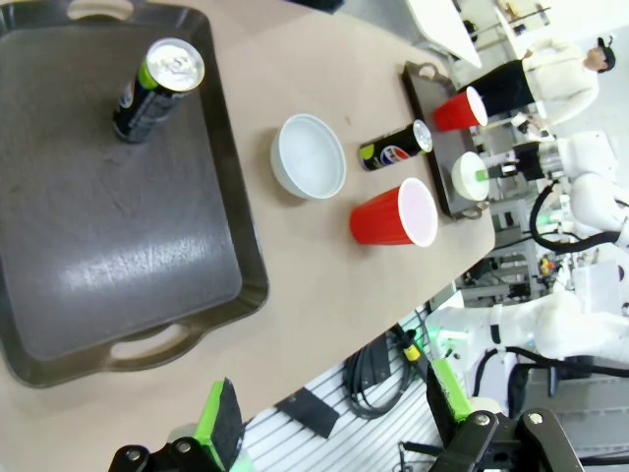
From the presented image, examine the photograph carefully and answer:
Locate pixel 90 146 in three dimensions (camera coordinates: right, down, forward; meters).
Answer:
(-0.215, -0.097, 0.302)

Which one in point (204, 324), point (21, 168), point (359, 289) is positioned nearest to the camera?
point (21, 168)

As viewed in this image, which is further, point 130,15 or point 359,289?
point 359,289

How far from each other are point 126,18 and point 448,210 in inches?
28.74

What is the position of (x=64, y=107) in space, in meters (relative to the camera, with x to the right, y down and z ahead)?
(-0.241, -0.135, 0.279)

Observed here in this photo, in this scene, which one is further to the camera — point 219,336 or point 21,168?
point 219,336

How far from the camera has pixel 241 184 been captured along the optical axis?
403mm

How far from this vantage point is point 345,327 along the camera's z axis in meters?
0.552

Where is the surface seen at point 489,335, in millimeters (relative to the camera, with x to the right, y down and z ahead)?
(487, 245, 842)

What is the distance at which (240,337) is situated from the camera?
416 millimetres

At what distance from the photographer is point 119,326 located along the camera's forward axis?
0.304 m

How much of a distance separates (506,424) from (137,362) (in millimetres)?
326

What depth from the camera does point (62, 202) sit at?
27.6cm

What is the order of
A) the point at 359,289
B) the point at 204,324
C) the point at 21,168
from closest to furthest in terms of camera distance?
the point at 21,168, the point at 204,324, the point at 359,289

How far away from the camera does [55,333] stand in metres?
0.255

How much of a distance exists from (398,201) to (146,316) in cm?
35.1

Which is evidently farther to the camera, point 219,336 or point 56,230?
point 219,336

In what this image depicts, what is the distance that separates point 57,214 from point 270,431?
50.4 cm

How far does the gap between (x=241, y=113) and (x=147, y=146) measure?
145 mm

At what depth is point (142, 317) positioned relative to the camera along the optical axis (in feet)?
1.068

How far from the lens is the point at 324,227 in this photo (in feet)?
1.820

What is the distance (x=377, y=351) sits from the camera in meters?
0.731

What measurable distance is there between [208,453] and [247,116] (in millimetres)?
439
